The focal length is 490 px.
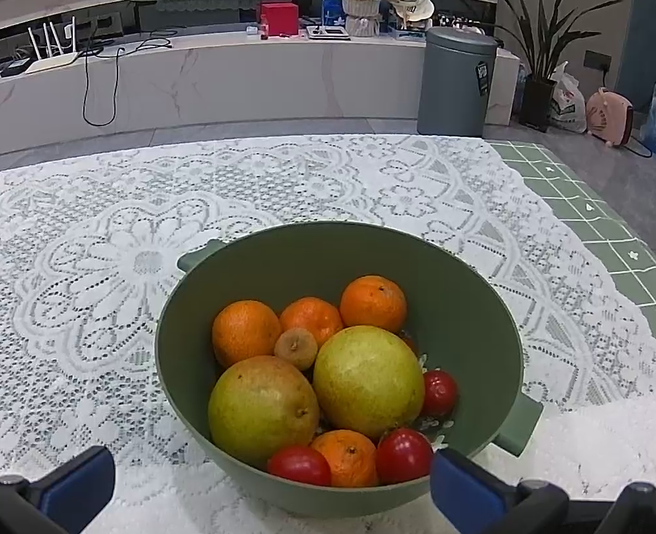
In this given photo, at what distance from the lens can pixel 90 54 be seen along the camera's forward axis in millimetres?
1593

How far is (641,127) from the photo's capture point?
2.084m

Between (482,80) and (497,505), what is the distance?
1.710m

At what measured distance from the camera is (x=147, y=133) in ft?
5.621

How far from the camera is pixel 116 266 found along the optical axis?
1.379 feet

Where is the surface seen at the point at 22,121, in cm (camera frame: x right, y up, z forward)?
(-115.2, 60.8, 158.8)

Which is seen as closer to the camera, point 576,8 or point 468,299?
point 468,299

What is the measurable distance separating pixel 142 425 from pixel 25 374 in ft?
0.377

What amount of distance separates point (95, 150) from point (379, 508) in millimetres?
1732

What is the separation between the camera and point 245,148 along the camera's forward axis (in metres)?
0.628

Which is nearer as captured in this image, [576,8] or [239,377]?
[239,377]

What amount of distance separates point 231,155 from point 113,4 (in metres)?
1.565

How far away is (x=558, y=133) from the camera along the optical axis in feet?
6.495

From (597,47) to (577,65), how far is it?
0.166 metres

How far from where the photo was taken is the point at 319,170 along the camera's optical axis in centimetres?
58.1

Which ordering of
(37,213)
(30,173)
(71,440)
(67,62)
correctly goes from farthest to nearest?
(67,62) > (30,173) > (37,213) > (71,440)

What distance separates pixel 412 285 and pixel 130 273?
0.245 metres

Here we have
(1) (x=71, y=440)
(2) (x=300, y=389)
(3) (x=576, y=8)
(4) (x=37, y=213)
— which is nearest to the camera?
(2) (x=300, y=389)

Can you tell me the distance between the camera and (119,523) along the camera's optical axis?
0.775ft

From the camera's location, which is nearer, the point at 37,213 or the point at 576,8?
the point at 37,213

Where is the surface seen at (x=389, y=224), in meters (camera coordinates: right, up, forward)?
(0.063, 0.044, 0.495)

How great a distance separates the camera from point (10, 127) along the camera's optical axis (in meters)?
1.589

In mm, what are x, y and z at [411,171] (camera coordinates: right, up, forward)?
(104, 119, 596)
